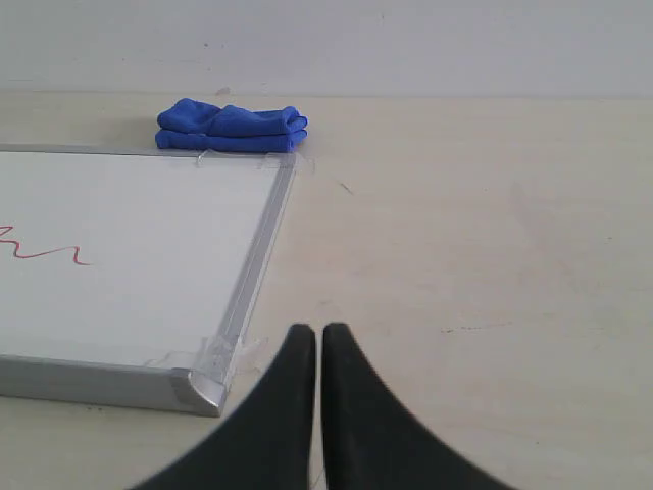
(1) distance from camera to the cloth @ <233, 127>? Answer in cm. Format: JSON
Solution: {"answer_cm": 53.1}
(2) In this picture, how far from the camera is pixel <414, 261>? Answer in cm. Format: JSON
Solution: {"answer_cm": 39.7}
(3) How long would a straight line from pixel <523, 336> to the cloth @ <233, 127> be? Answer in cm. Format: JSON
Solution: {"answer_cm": 34.9}
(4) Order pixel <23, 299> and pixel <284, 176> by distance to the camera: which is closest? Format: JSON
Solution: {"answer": "pixel <23, 299>"}
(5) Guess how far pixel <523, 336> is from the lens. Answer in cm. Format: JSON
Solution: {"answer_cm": 33.6}
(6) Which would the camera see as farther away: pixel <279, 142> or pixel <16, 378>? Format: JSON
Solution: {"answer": "pixel <279, 142>"}
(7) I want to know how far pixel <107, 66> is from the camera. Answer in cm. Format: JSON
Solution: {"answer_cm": 67.5}
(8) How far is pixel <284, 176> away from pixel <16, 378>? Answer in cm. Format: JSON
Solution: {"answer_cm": 27.9}
